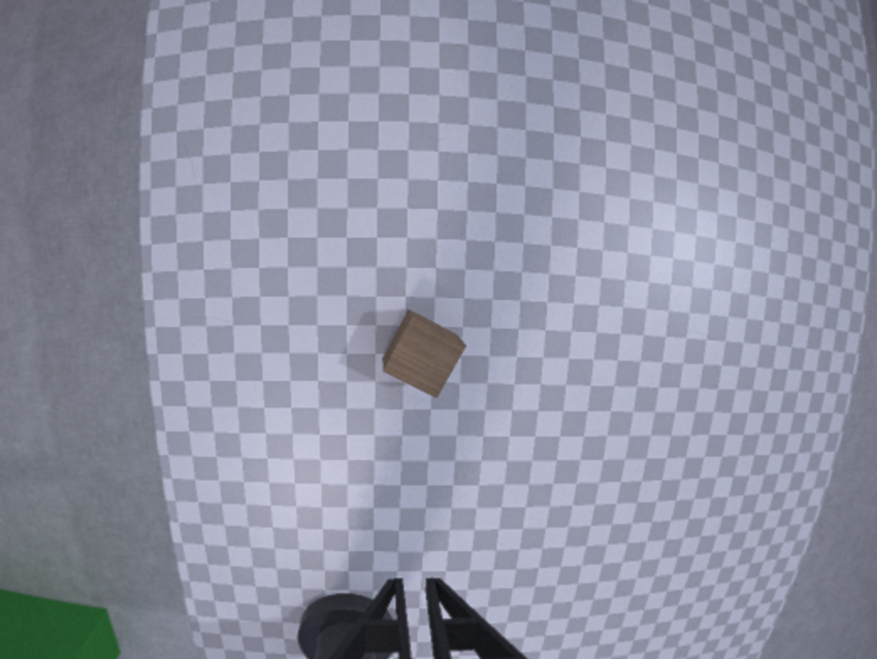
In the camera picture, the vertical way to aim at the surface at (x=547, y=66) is up.
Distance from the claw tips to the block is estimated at 24cm.
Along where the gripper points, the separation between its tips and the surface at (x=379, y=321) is 28cm.
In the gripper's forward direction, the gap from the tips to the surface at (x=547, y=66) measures 27cm.
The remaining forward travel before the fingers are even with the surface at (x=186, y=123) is 28cm.
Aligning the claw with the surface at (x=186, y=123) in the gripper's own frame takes 15cm left and 18cm up.
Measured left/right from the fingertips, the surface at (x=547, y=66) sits 12cm right.
